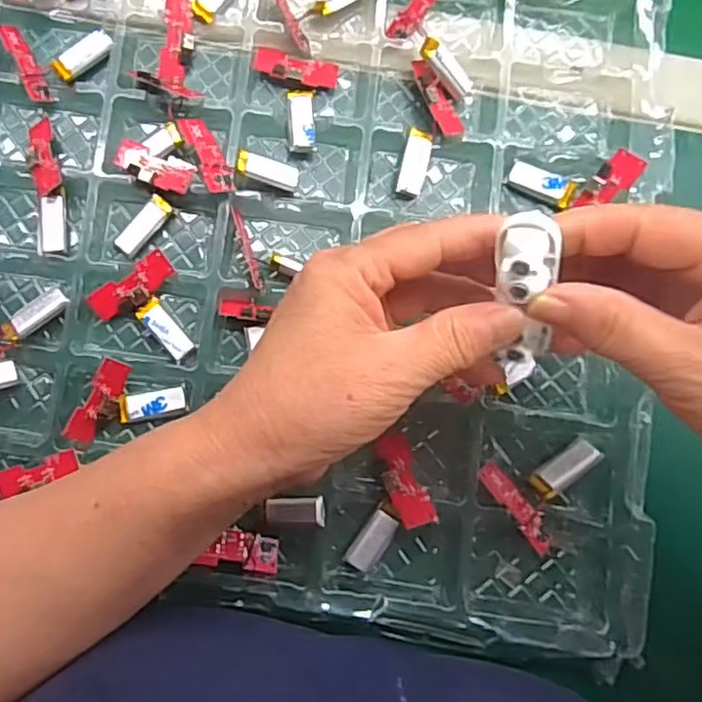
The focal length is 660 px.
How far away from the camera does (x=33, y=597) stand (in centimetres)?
23.4

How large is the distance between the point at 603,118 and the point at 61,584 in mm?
337

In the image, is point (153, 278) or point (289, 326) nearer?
point (289, 326)

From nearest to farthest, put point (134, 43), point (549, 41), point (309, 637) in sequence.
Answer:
point (309, 637) < point (134, 43) < point (549, 41)

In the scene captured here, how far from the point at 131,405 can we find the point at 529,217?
195 millimetres

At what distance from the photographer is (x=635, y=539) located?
33.2 cm

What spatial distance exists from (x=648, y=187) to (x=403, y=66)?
13.4 centimetres

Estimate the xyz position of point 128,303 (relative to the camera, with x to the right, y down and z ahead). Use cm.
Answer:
(-11.1, -2.4, 30.9)

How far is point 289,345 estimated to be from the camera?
23.1cm

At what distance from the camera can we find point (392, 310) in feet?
0.938

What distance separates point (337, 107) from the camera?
1.113ft

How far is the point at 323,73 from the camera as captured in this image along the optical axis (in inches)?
13.19

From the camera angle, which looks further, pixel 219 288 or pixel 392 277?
pixel 219 288

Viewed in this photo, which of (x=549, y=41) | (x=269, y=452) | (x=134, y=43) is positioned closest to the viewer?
(x=269, y=452)

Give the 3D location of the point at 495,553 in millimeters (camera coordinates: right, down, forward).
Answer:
(64, 93, 340)

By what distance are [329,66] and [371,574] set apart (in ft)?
0.837

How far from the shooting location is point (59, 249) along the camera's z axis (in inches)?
12.22

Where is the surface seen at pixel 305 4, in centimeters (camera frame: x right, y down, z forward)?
(-2.6, -18.8, 33.9)

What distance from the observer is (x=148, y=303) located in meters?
0.312

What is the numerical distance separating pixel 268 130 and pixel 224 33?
5.9 centimetres

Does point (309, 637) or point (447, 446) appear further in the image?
point (447, 446)

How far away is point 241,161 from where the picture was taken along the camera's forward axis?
0.310 meters

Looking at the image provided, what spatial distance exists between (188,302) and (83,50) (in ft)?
0.472
